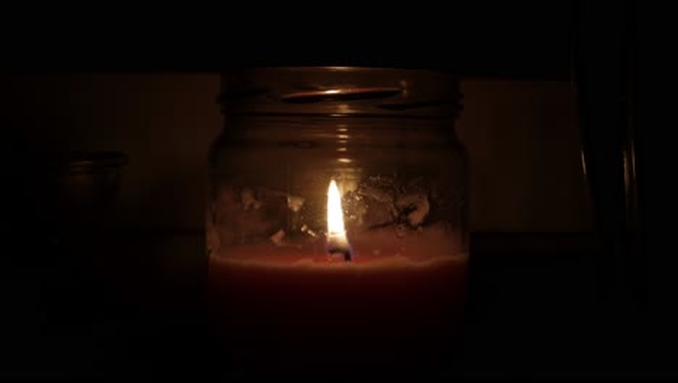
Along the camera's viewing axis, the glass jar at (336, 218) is 0.368 m out.
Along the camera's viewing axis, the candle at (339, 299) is 0.350 m out.
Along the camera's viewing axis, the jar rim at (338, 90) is 0.361 m out.
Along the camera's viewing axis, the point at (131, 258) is 0.492 m out.
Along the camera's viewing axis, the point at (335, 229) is 0.367 m out.
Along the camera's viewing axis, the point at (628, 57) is 0.439 m out.
